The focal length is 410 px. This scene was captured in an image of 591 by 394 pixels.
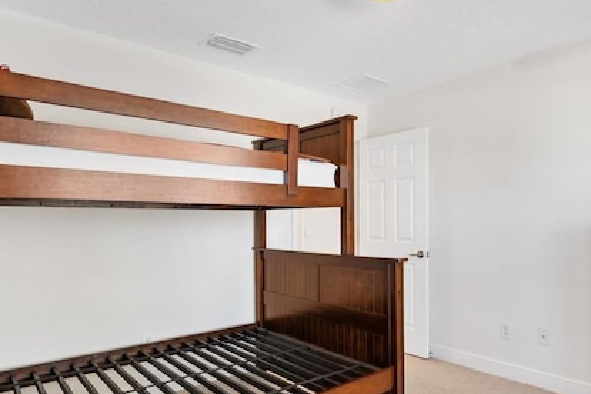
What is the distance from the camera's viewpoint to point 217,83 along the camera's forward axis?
310 cm

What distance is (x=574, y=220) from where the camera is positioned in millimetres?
2521

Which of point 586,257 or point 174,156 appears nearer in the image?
point 174,156

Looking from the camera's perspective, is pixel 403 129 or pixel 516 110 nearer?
pixel 516 110

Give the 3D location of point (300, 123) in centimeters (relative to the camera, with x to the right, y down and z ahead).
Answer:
(6, -61, 355)

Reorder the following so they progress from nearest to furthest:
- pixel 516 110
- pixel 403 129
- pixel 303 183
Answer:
pixel 303 183 → pixel 516 110 → pixel 403 129

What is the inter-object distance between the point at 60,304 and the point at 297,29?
6.82ft

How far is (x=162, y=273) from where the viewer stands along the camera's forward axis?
2.72 meters

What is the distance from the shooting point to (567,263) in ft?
8.30

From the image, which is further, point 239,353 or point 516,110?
point 516,110

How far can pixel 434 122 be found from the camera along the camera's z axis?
345 cm

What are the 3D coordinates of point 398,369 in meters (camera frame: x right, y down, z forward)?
(0.53, 0.87, 1.98)

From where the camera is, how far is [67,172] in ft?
4.93

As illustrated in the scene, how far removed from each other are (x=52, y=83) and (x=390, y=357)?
1834mm

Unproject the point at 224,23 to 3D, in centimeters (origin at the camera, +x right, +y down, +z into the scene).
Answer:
(-39, -98, 249)

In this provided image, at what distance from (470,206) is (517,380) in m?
1.32

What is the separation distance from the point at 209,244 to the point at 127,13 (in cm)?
145

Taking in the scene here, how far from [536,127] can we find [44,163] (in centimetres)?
285

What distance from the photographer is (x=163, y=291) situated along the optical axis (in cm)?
271

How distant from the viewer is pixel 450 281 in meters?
3.21

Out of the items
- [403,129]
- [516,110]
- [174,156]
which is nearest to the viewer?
[174,156]

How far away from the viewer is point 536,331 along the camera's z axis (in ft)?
8.71

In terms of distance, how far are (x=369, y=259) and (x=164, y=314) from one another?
1.44 meters
